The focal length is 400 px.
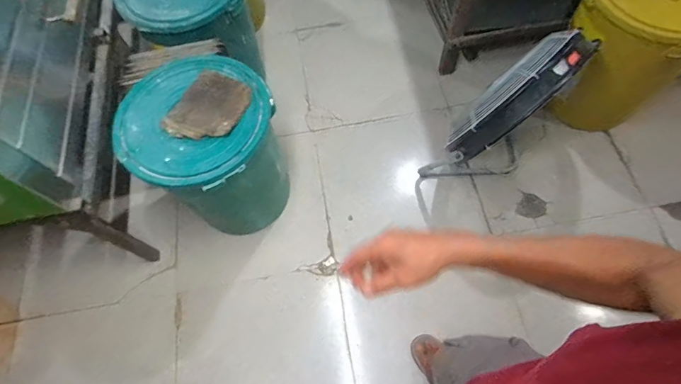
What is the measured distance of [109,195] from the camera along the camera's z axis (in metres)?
1.566

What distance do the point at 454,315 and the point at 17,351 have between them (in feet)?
4.958

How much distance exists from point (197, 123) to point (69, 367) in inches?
39.61

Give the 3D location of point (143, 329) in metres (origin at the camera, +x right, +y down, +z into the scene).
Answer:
(-0.697, 0.485, 1.405)

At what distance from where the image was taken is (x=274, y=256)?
1474 mm

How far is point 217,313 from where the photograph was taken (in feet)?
4.643

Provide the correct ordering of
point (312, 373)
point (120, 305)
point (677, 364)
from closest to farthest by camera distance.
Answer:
point (677, 364) < point (312, 373) < point (120, 305)

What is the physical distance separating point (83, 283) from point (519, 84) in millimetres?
1643

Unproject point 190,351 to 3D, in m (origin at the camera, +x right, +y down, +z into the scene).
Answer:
(-0.510, 0.542, 1.354)

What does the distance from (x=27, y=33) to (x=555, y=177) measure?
1.818 meters

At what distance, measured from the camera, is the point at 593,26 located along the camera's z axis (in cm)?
129.6

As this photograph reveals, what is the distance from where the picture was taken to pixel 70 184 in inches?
41.30

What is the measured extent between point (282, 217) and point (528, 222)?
3.027 feet

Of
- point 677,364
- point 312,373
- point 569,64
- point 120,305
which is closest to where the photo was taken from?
point 677,364

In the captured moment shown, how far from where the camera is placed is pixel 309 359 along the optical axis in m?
1.350

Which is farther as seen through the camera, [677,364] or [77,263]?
[77,263]

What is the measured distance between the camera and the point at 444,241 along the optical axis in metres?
0.481

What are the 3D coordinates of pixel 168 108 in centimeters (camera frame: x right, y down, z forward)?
(-50.0, -24.1, 115.1)

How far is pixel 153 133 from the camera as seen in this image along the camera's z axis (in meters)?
1.114

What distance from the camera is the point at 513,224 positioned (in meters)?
1.484

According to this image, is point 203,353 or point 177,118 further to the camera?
point 203,353

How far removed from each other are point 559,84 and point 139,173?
1.171 meters
